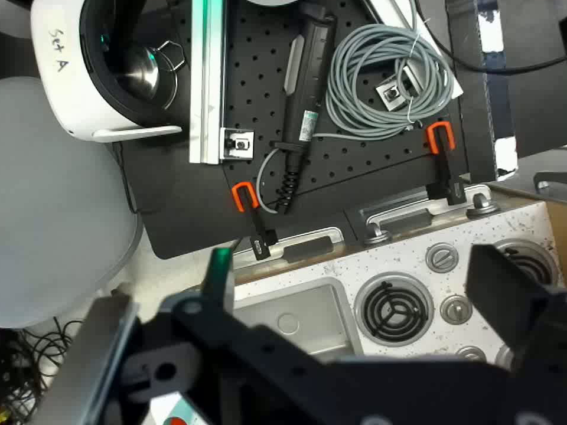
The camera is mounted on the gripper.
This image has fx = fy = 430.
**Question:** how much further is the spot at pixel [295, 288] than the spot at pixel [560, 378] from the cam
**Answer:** around 68.2cm

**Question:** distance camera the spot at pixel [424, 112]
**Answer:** around 55.0cm

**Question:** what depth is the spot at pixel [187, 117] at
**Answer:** around 57.2cm

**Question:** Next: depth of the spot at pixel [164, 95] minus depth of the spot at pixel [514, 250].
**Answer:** around -15.2cm

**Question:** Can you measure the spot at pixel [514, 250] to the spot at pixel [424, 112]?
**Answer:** around 32.4cm

